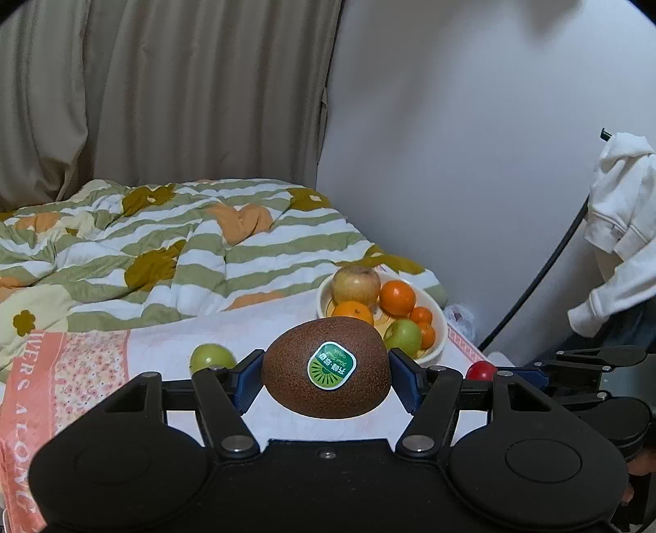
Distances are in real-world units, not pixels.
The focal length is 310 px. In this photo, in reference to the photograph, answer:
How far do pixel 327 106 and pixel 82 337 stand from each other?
1339mm

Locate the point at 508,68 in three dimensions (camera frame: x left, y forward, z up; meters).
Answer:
(-0.505, 0.593, 0.615)

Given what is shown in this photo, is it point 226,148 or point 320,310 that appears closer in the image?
point 320,310

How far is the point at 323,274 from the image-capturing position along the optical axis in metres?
0.760

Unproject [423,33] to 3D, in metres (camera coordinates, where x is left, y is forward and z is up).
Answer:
(-0.324, 0.759, 0.877)

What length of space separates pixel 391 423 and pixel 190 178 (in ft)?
4.511

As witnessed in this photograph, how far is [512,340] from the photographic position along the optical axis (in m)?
0.816

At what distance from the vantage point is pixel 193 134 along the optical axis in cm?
115.2

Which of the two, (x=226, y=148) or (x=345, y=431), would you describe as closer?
(x=345, y=431)

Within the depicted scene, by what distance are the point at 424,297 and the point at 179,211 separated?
33.78 inches

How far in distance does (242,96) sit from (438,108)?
33.57 inches

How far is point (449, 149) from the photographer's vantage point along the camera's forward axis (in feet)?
2.800

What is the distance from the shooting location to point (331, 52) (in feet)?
3.733

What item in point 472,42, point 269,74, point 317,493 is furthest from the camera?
point 269,74

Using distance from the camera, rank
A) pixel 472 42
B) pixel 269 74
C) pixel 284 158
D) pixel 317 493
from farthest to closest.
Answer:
pixel 284 158
pixel 269 74
pixel 472 42
pixel 317 493

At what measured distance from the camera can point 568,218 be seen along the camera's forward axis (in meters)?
0.602

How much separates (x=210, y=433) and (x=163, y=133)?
1417mm

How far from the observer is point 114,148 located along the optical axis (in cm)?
97.2

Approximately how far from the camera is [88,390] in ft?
0.858

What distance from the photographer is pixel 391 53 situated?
0.899 m

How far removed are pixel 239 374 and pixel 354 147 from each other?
4.175 feet

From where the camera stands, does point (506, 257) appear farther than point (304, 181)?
No

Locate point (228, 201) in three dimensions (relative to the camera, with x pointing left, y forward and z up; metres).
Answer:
(0.382, 1.090, 0.320)
